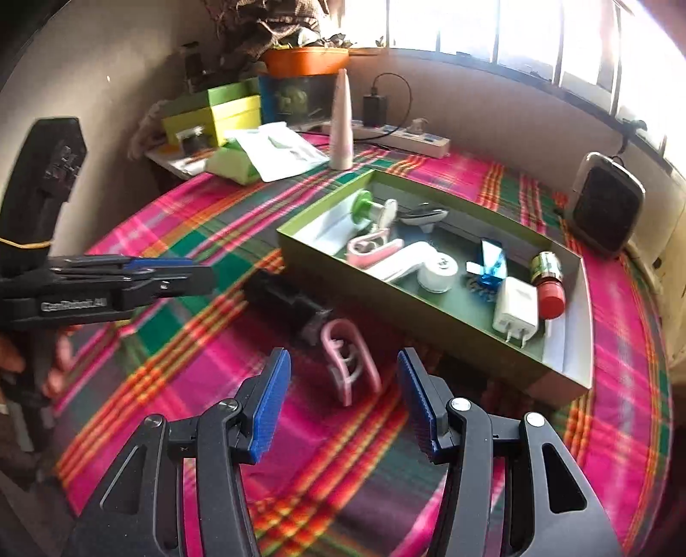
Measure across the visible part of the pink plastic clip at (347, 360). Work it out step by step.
Real span ≈ 2.4 cm
Opposite edges: (328, 367), (369, 352)
Span in pixels = √((369 − 328)² + (367 − 352)²) = 44 px
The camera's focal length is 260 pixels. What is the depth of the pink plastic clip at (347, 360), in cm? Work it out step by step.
Distance = focal length × real span / span in pixels = 260 × 2.4 / 44 = 14.2 cm
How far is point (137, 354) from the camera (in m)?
0.152
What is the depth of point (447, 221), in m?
0.249
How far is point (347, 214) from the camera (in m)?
0.260
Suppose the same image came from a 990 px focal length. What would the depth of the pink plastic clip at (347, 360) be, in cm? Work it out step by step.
Distance = focal length × real span / span in pixels = 990 × 2.4 / 44 = 54.0 cm
